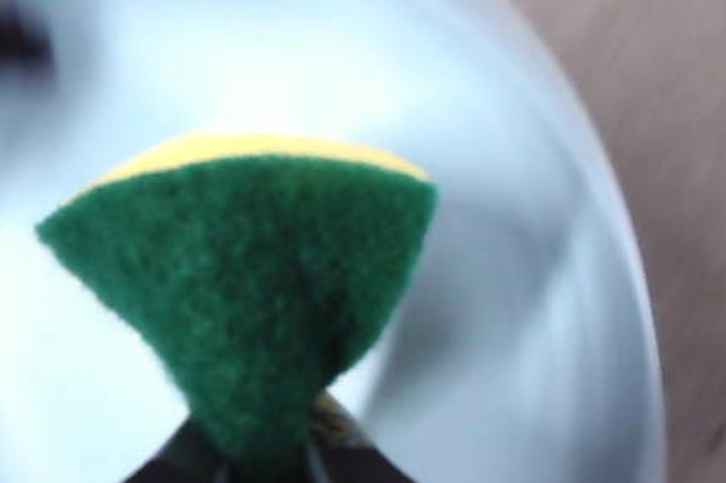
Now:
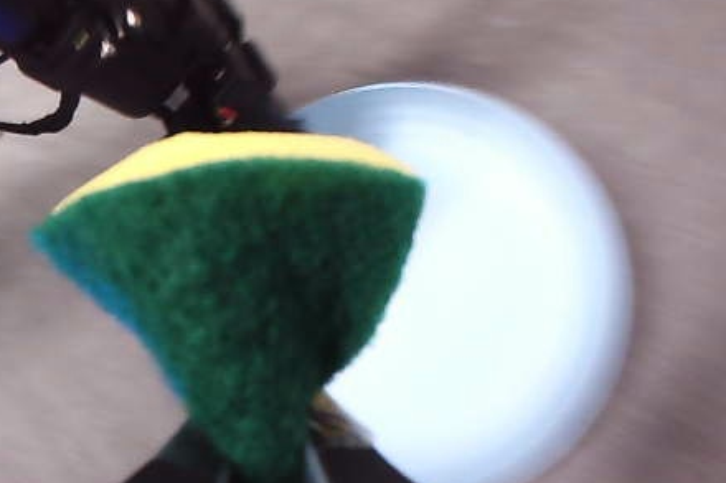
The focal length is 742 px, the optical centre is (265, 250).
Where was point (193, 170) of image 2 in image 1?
moved
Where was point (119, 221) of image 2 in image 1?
moved
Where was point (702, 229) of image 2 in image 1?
[637, 112]
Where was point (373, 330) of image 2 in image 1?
moved
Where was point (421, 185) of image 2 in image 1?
moved
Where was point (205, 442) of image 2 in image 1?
on the gripper
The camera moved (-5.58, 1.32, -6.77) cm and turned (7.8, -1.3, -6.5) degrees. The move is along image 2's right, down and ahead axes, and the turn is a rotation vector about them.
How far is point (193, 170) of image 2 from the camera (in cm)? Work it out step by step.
Same point in image 1: it moved, so can't triangulate
Depth: about 10.0 cm
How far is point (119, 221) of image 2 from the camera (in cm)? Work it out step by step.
Same point in image 1: it moved, so can't triangulate
Depth: about 10.2 cm
